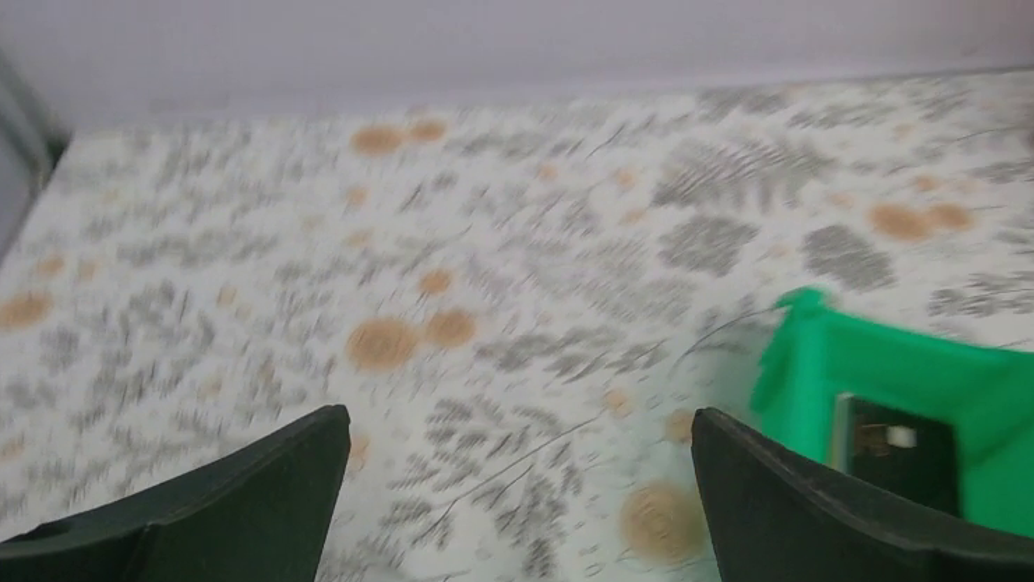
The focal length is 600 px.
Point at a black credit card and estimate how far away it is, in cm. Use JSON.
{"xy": [895, 447], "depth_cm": 29.8}
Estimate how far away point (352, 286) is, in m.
0.37
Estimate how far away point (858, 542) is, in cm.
7.5
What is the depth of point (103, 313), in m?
0.36
